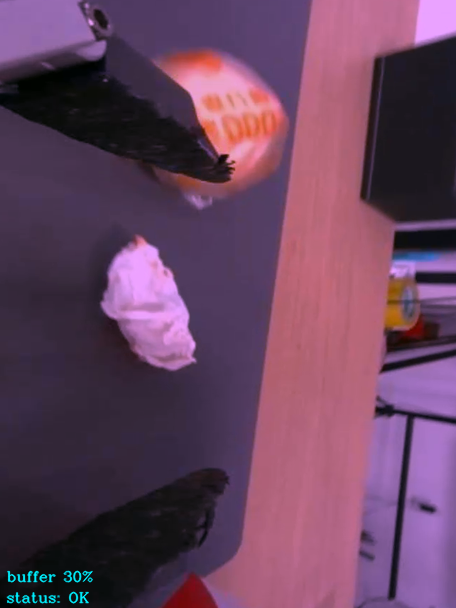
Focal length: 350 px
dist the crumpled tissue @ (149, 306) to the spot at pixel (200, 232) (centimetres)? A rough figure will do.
I get 8 cm.
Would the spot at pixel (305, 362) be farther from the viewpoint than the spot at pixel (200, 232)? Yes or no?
Yes.
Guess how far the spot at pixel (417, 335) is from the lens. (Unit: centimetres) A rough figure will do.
Somewhere near 247 cm.
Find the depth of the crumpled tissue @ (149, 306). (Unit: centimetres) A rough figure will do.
It's roughly 20 cm from the lens.
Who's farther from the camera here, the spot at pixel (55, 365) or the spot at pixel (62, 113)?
That would be the spot at pixel (55, 365).
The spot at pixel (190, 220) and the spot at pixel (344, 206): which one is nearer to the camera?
Looks like the spot at pixel (190, 220).
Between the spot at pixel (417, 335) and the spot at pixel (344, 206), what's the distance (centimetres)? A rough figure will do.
It comes to 227 cm.
